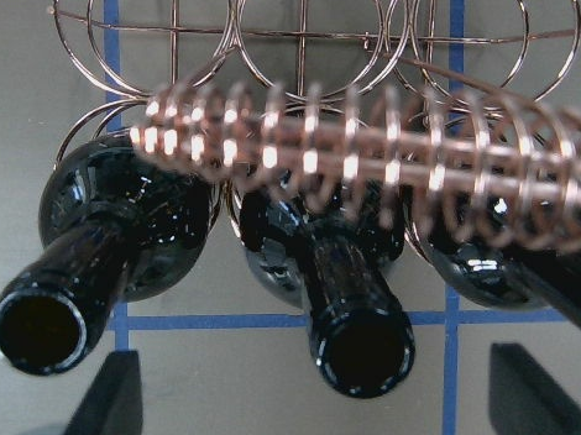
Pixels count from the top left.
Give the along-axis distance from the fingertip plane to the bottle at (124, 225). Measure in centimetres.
3.5

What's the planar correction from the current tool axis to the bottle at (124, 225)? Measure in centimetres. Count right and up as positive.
(-6.1, 3.0)

